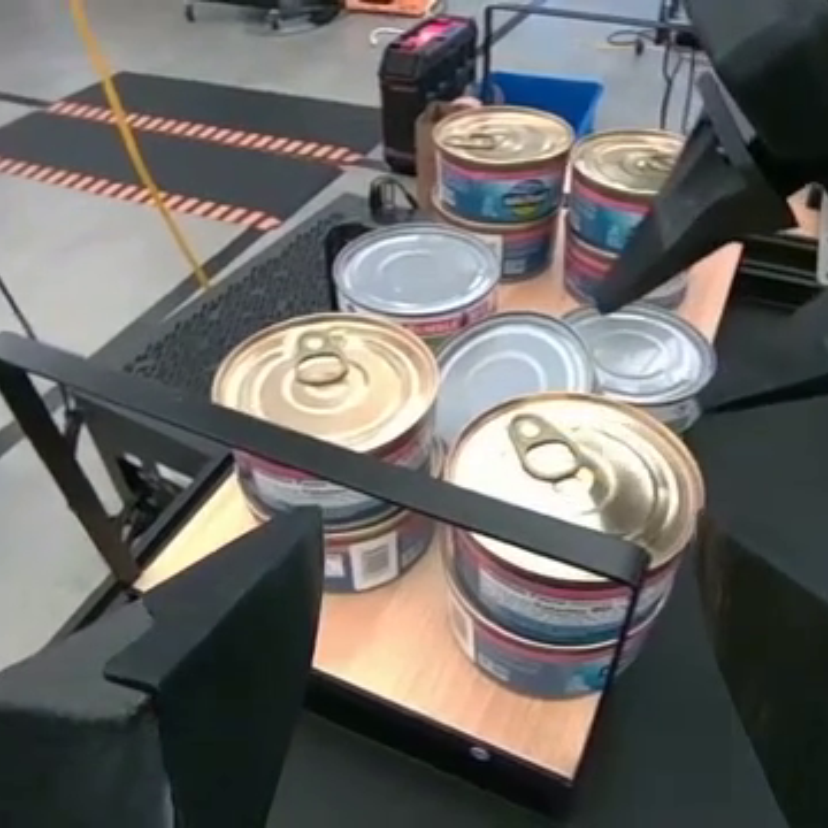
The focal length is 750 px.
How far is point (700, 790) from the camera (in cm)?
29.8
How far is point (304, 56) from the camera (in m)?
3.374
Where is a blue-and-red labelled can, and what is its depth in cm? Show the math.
Position in the image: (546, 670)
Edge pixels: (451, 630), (624, 666)
Span in pixels = sqrt((624 - 451)^2 + (666 - 630)^2) = 177 px
Real span ≈ 6.6 cm
Distance from the camera = focal length * real span / span in pixels = 750 * 6.6 / 177 = 28.0 cm
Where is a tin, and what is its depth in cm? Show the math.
Position in the image: (419, 267)
Edge pixels: (346, 247), (495, 308)
Span in pixels = sqrt((495 - 346)^2 + (308 - 247)^2) = 161 px
Real span ≈ 8.8 cm
Distance from the camera = focal length * real span / span in pixels = 750 * 8.8 / 161 = 41.0 cm
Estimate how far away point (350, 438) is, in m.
0.265
